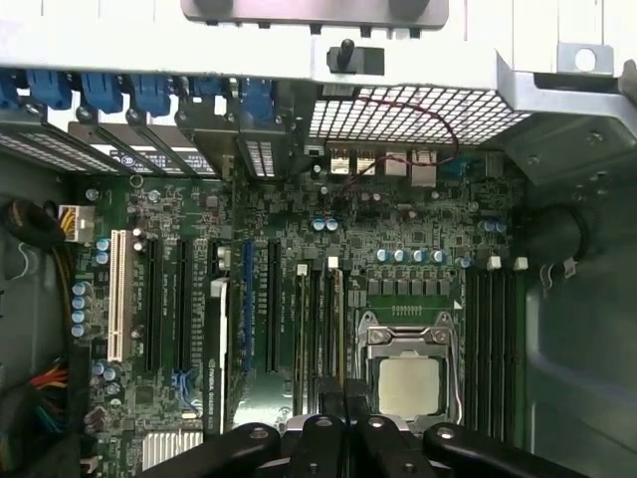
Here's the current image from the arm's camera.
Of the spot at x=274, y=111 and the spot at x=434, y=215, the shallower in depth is the spot at x=274, y=111.
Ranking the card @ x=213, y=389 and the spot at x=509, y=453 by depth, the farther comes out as the card @ x=213, y=389.
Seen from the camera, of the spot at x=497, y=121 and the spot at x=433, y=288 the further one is the spot at x=433, y=288.
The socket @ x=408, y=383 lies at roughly 277 mm from the camera.
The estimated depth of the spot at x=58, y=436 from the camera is 231 mm.
